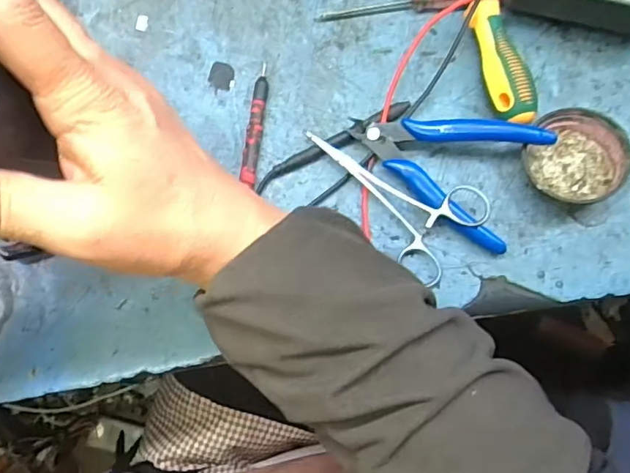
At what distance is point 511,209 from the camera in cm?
35.1

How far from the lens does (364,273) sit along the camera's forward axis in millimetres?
267

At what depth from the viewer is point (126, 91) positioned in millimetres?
222

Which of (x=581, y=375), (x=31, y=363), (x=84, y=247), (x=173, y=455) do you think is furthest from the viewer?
(x=581, y=375)

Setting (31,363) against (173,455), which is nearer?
(31,363)

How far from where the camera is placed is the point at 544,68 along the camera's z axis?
14.68 inches

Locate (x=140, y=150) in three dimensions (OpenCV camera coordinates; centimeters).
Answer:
(-7.0, -3.5, 21.6)

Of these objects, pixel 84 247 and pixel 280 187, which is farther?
pixel 280 187

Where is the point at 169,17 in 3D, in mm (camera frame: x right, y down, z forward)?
(-105, -157, 385)

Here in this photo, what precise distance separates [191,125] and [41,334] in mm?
165

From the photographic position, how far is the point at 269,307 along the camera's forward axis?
0.801 feet

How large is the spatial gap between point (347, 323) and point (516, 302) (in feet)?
0.494

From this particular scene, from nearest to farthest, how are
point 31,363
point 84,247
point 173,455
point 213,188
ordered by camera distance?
point 84,247, point 213,188, point 31,363, point 173,455

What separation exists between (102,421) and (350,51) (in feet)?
3.186

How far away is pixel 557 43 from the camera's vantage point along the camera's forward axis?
37.6 centimetres

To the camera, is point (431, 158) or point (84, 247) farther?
point (431, 158)

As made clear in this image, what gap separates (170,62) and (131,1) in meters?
0.058

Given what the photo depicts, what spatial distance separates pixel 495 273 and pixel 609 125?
119mm

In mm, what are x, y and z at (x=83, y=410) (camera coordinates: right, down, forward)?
(-466, 350, 1080)

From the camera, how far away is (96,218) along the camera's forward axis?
0.687 feet

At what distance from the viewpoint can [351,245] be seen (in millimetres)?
272

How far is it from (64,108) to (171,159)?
0.146 ft

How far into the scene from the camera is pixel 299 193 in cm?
35.4
